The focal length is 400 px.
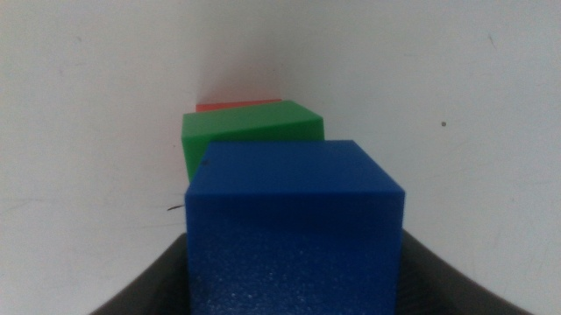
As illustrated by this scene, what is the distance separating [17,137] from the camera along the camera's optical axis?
0.207 metres

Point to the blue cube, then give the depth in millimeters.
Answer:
(294, 227), 93 millimeters

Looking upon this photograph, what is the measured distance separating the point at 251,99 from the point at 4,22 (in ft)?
0.415

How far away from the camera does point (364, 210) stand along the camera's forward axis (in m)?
0.099

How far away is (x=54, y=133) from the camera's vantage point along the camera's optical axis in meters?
0.210

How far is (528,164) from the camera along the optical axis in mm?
273

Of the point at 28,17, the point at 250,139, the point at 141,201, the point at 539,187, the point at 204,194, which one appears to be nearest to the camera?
the point at 204,194

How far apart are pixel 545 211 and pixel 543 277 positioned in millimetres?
55

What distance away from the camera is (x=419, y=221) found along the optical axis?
0.266 metres

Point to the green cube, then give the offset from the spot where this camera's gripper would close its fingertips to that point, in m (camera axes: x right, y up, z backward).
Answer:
(249, 136), offset (-0.016, 0.037, -0.021)

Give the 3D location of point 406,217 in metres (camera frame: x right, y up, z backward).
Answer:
(0.080, -0.038, -0.264)

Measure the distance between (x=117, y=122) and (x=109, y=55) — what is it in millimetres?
35

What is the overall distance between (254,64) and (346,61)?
5.4 cm

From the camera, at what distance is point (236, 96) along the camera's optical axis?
0.225 metres

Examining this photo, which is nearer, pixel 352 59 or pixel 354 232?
pixel 354 232

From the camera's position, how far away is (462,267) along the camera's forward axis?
0.924 feet

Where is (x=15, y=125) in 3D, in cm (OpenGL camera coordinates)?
(-13.9, 1.8, -20.6)

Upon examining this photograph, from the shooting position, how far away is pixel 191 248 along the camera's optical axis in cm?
9.0

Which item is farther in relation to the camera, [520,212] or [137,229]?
[520,212]
